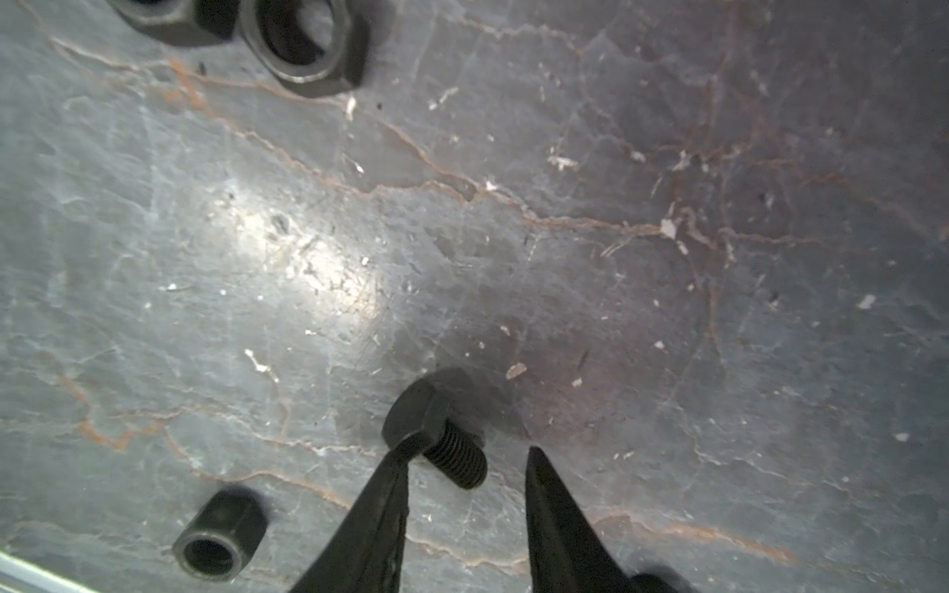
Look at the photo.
With the gripper as reference, the black nut at (314, 70) sits to the left.
Distance from the claw tips to the black hex-head bolt at (466, 464) is estimated at 0.003 m.
Going by the hand-eye camera, the hand must shift toward the black nut at (314, 70) up.
Along the gripper's pointing direction, the black nut at (314, 70) lies ahead of the fingertips by 0.014 m.
